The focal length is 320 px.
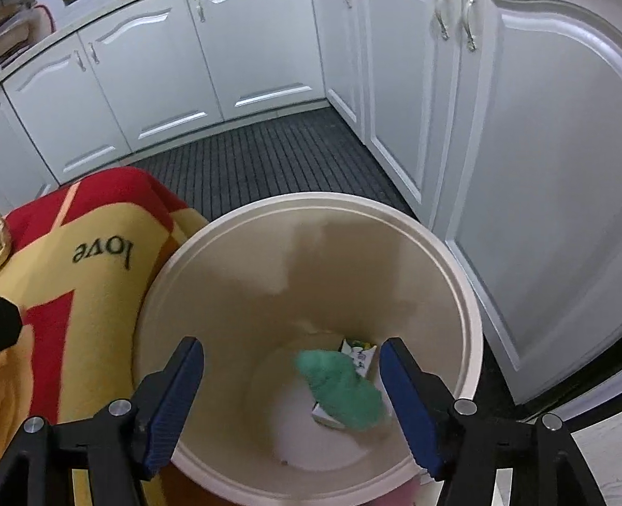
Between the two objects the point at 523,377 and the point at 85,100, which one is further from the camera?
the point at 85,100

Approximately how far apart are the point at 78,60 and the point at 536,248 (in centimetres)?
155.5

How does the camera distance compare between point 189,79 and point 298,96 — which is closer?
point 189,79

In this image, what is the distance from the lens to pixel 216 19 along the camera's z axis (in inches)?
37.45

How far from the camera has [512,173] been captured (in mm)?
403

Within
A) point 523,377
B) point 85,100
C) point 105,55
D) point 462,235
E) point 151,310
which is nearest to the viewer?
point 151,310

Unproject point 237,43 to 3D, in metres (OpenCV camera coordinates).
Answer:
(-0.276, -0.840, 1.057)

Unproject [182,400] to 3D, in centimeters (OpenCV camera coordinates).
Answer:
(-4.0, 4.6, 8.7)

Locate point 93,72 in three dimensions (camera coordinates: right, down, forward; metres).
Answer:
(-0.869, -0.754, 0.929)

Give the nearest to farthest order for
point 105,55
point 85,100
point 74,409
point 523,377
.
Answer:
point 74,409
point 523,377
point 105,55
point 85,100

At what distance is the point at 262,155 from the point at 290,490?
1152 mm

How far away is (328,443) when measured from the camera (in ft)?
1.114

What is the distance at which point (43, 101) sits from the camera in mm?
910

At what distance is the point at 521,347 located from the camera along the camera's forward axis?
18.28 inches

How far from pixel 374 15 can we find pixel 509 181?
53.1 centimetres

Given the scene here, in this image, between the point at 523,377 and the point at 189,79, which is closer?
the point at 523,377

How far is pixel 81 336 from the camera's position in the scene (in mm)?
153

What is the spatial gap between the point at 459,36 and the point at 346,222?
38.8 centimetres

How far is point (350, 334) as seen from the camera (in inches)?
17.23

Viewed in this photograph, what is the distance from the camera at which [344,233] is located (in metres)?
0.314

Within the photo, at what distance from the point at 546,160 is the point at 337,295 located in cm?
33.5

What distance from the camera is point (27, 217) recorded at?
0.817ft

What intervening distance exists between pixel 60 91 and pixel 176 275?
1.342m
